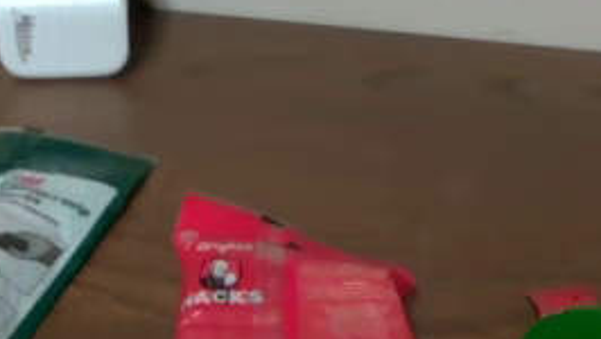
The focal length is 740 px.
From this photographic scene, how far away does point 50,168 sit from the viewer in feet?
1.331

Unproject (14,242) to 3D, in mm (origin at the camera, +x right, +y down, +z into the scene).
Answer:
(-135, 34, 344)

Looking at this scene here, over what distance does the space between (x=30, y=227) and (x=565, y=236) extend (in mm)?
278

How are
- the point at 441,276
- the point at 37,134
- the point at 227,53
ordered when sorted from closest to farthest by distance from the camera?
the point at 441,276 → the point at 37,134 → the point at 227,53

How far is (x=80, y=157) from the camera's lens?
0.422m

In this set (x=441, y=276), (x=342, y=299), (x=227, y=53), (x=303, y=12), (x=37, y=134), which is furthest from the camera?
(x=303, y=12)

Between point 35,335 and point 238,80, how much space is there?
0.850 ft

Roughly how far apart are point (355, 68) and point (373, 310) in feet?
0.946

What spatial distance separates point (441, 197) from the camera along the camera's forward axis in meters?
0.422

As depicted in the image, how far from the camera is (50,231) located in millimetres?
356

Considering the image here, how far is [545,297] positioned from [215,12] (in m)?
0.381

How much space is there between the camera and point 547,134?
0.488 m

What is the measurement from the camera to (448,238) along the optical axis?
39.3 cm

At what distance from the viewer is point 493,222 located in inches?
16.01

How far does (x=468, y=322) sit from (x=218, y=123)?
0.697 feet

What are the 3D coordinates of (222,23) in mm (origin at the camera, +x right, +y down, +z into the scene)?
(-66, -124, 615)

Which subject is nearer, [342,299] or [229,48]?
[342,299]

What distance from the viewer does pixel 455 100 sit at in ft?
1.708

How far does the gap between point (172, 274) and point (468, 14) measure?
36.3 centimetres

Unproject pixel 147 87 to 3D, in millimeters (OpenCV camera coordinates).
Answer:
(-108, -59, 513)

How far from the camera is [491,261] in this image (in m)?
0.379

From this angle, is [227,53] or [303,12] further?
[303,12]

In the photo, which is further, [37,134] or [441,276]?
[37,134]
